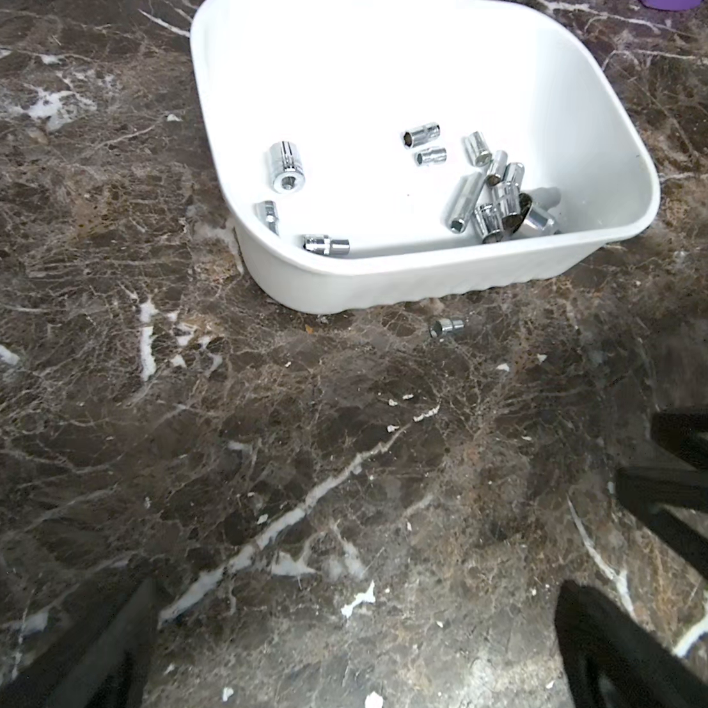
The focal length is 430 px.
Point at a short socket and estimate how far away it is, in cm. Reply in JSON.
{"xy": [285, 160], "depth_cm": 25.9}
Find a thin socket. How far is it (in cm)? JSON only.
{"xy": [472, 184], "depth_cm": 28.6}
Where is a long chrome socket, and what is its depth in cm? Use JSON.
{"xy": [490, 226], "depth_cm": 27.7}
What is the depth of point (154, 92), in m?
0.260
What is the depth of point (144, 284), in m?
0.218
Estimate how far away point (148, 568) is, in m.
0.176
